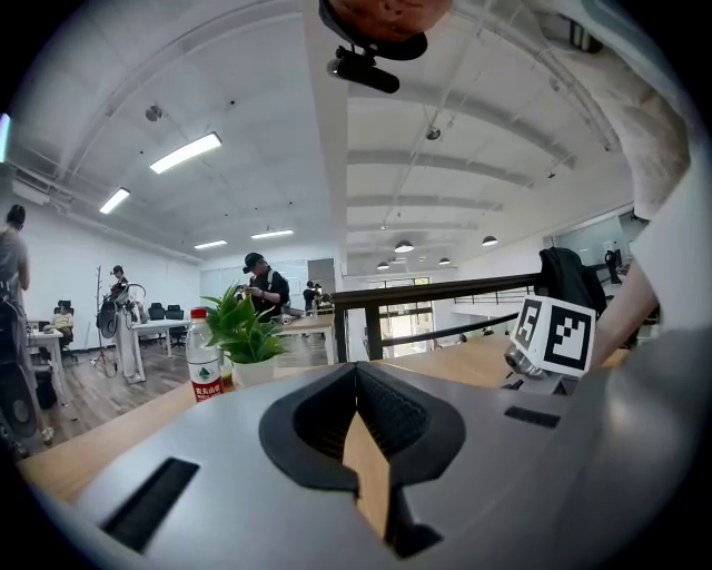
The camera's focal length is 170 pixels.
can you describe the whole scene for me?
it's a wide fisheye shot of a big white room with ceiling lights, desks, office chairs and a few people standing or sitting around. up close there's a grey gripper with black jaws over a wooden table, along with a green plant and a bottle with a red cap. on the right there's a white cube with black marker patterns near someone's arm, and part of a person's face shows at the top.
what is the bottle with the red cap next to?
a green plant in a white pot
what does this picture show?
a fisheye view from a gripper at a wooden table in a bright, white-walled office with several people around.
Where along the depth axis is the spot at pixel (x=210, y=233), counting from the camera (centimetres)? Just the number.
487
